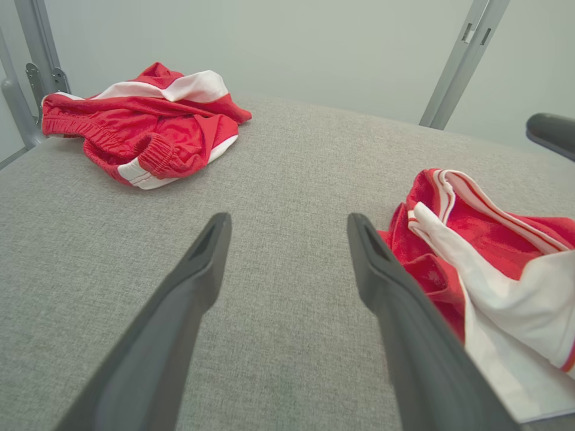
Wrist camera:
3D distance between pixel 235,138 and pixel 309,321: 19.9cm
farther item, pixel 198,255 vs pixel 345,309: pixel 345,309
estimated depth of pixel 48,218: 20.6cm
